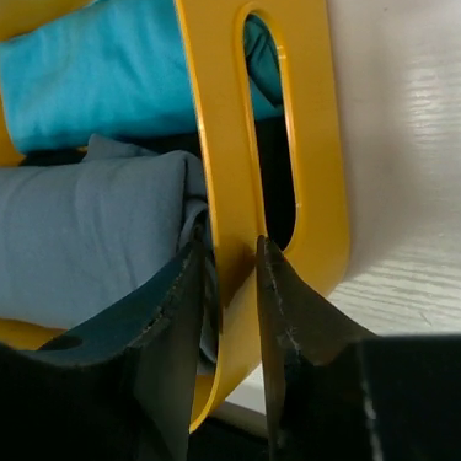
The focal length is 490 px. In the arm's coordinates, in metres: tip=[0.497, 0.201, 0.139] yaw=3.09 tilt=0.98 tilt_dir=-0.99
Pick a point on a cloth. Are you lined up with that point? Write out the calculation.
Cloth: at (101, 69)
Where the gripper would land if lowered vertically: (310, 225)
Offset right in the picture ≈ -0.135 m
Offset up in the picture ≈ 0.066 m
Picture right, in the arm's axes = (cos(yaw), sin(yaw)) = (cos(3.09), sin(3.09)) = (-0.999, 0.052)
Picture up, in the arm's axes = (-sin(yaw), cos(yaw)) = (-0.052, -0.999)
Move = offset right × picture right + offset up × picture up = -0.135 × (-0.999, 0.052) + 0.066 × (-0.052, -0.999) = (0.131, -0.073) m
Goal = tip + move = (0.497, 0.201) + (0.131, -0.073) = (0.628, 0.128) m
Distance to move = √(0.131² + (-0.073)²) = 0.150 m
Lined up (within 0.02 m)? 0.150 ≥ 0.02, so no
